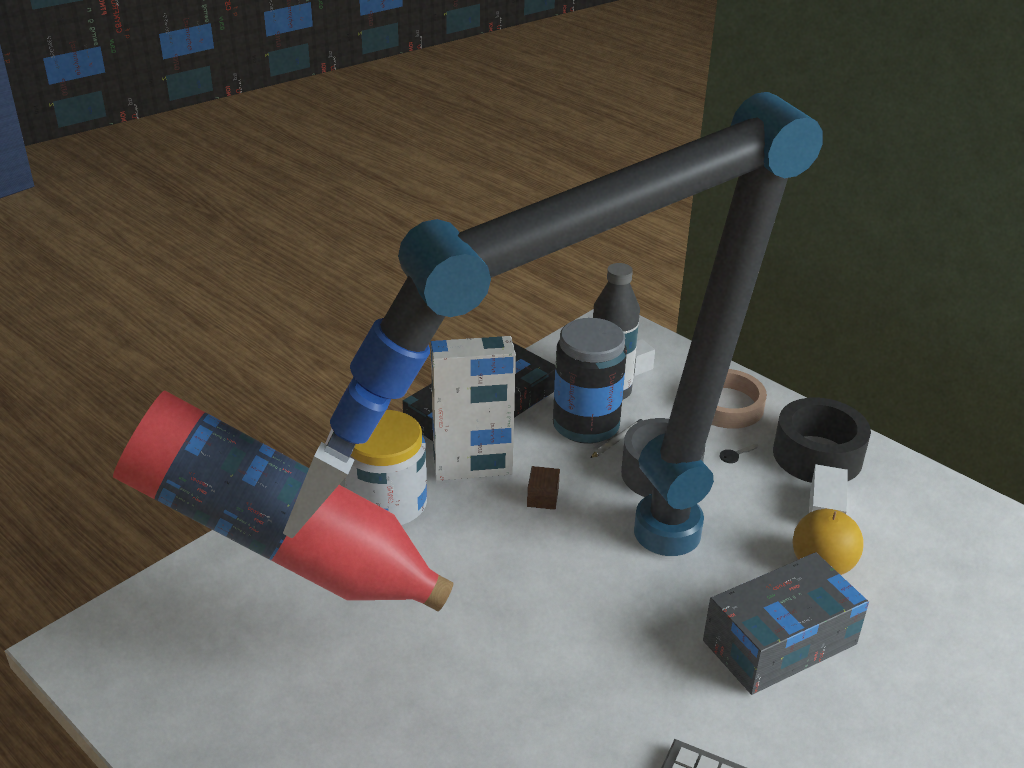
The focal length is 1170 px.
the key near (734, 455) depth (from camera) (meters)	1.40
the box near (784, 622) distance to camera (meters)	1.11
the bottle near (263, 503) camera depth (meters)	1.01
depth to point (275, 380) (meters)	2.77
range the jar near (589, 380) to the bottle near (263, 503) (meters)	0.47
